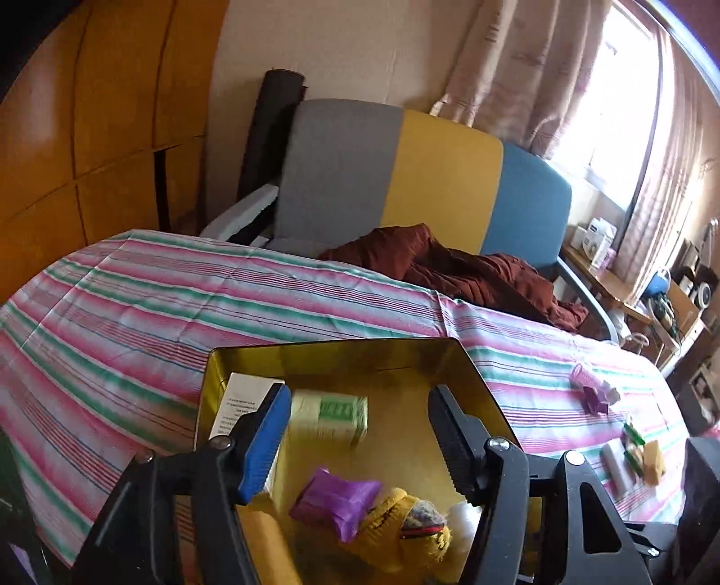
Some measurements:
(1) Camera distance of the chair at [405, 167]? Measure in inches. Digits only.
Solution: 32.3
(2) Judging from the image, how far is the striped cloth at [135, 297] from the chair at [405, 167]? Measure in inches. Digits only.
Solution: 33.3
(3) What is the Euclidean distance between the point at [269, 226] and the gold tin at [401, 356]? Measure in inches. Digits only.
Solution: 32.9
